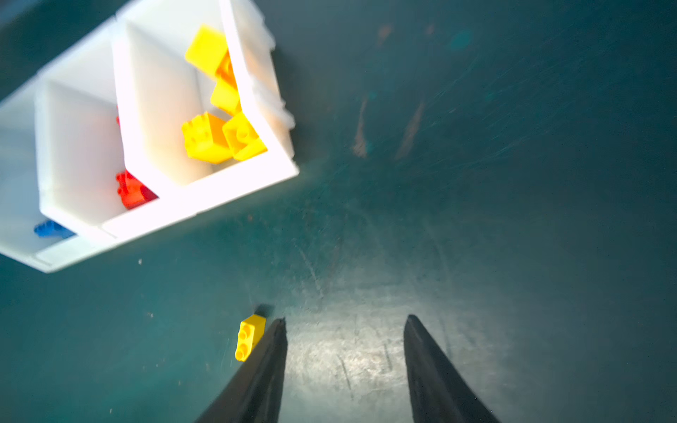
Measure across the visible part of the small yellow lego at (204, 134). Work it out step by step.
True size ≈ 4.6 cm
Edge pixels: (200, 115), (212, 162)
Size in the image = √((212 − 200)² + (162 − 115)²) = 49 px
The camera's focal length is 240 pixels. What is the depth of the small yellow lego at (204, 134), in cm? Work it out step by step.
Distance from the camera = focal length × true size ÷ size in the image = 240 × 4.6 ÷ 49 = 22.5 cm
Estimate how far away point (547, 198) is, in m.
0.178
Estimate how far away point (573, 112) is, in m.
0.177
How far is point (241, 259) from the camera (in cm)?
25.0
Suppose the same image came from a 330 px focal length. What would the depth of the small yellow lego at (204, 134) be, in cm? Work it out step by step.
Distance from the camera = focal length × true size ÷ size in the image = 330 × 4.6 ÷ 49 = 31.0 cm
